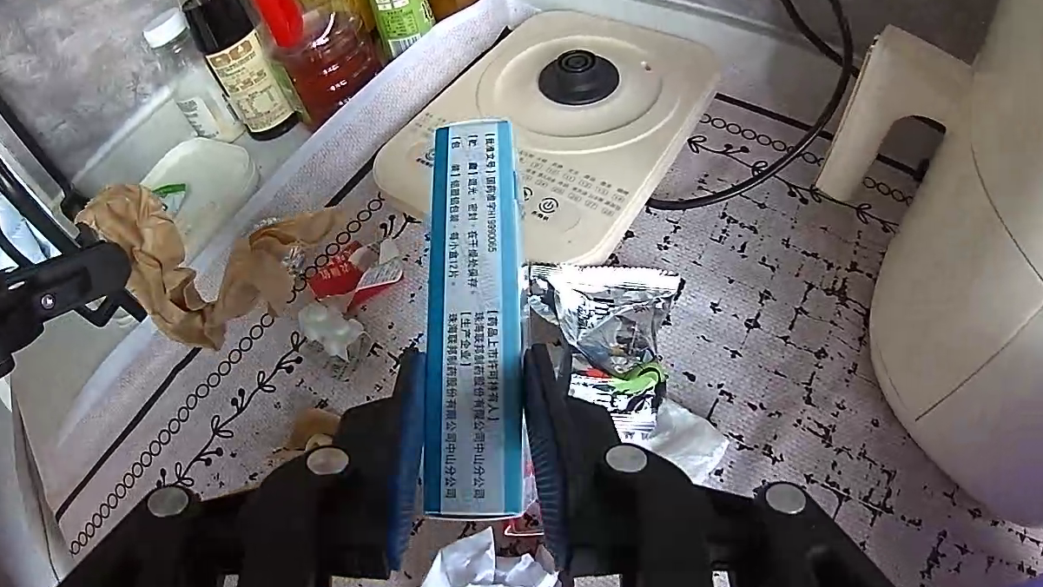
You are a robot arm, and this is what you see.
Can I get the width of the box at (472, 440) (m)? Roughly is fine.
About 0.02 m.
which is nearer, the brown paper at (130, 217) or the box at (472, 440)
Closer: the box
